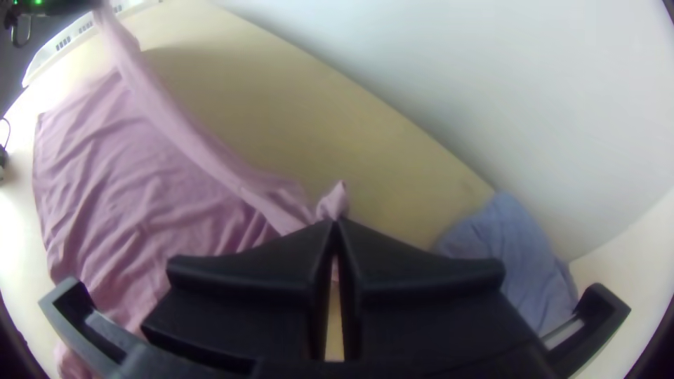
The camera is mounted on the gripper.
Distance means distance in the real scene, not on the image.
The point at [271, 173] and the point at [191, 139] are 10.1 centimeters apart.
From the lens, the point at [411, 64] is about 48.9 centimeters away.
The camera is separated from the point at [490, 12] by 31.6 centimeters.
